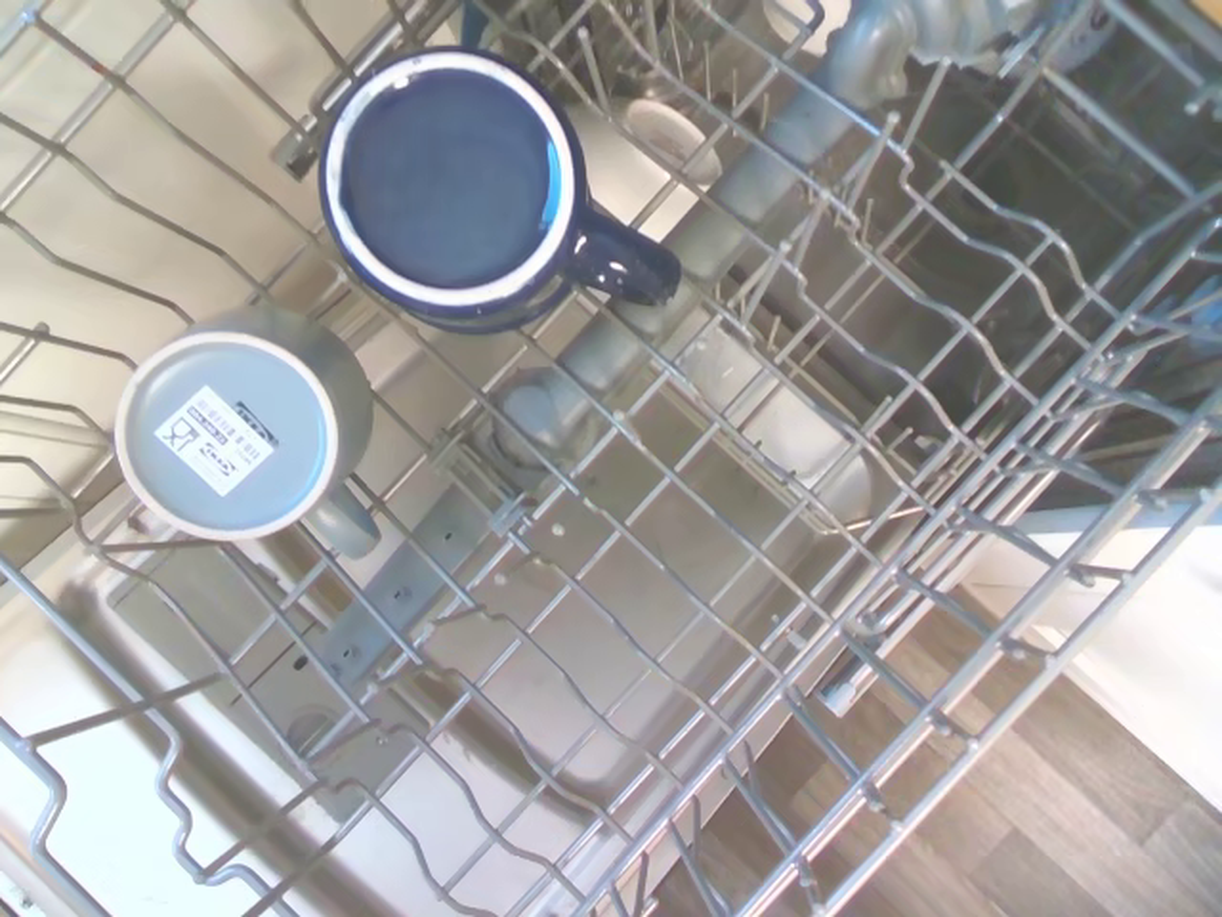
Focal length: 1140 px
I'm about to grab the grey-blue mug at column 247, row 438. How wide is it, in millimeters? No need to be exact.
95 millimeters
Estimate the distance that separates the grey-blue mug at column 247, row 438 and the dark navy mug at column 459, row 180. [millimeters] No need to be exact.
121 millimeters
